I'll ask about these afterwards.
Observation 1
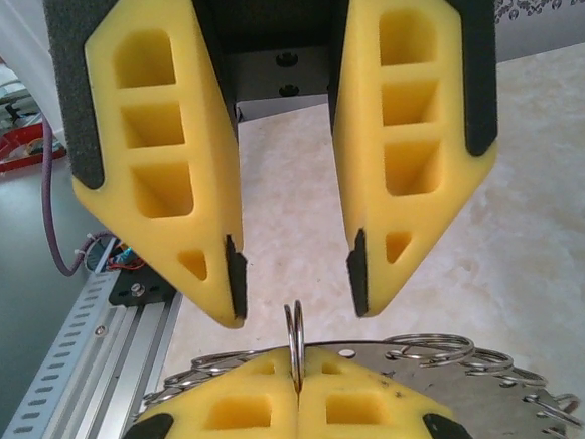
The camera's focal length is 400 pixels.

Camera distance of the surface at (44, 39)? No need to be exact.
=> around 0.32 m
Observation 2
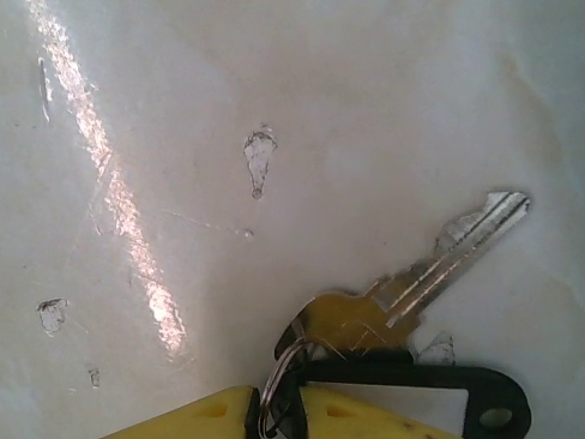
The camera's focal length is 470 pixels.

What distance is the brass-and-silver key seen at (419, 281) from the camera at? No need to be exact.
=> around 0.09 m
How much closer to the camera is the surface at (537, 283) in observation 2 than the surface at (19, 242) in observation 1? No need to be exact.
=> 0.46 m
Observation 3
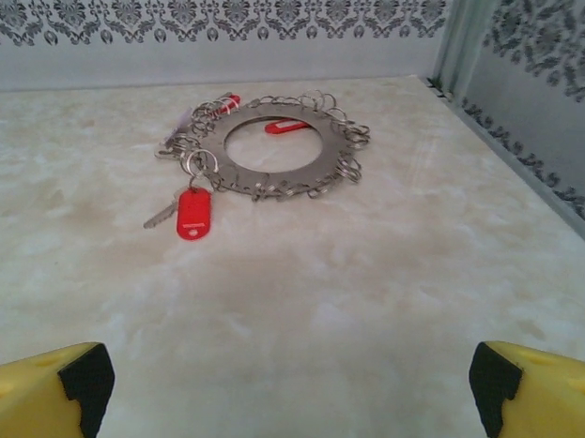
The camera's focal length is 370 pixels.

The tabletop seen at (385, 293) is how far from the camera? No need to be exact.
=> around 0.21 m
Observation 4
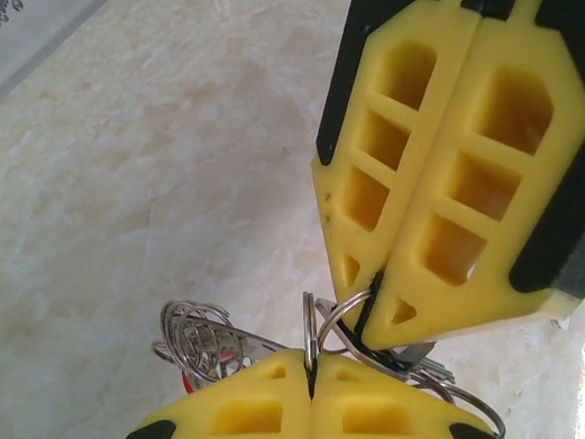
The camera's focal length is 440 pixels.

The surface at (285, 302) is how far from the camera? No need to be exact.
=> around 0.34 m
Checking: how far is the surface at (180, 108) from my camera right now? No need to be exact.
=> around 0.47 m
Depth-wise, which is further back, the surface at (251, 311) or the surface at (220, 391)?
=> the surface at (251, 311)
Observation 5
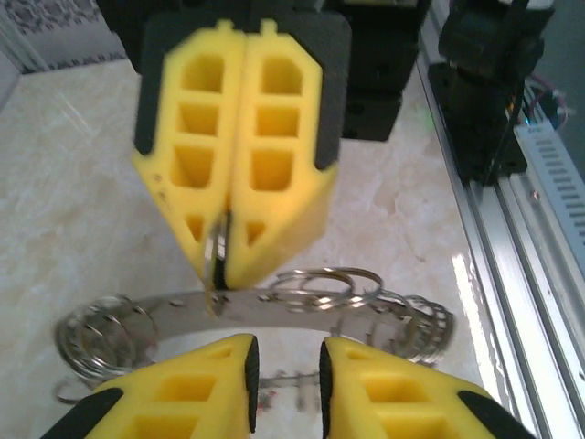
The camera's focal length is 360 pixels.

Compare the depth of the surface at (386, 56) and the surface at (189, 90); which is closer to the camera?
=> the surface at (189, 90)
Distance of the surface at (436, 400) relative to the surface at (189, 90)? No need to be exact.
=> around 0.08 m
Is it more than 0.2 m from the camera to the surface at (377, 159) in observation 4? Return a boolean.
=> false
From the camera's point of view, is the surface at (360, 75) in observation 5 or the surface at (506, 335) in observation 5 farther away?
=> the surface at (506, 335) in observation 5
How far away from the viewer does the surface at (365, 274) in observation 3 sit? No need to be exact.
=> around 0.22 m
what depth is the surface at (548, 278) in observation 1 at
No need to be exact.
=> around 0.29 m
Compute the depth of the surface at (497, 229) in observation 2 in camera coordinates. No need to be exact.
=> around 0.09 m
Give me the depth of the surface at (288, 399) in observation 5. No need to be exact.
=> around 0.32 m
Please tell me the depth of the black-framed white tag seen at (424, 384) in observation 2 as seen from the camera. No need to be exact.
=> around 0.09 m
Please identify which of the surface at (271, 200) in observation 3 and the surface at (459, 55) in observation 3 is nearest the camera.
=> the surface at (271, 200) in observation 3
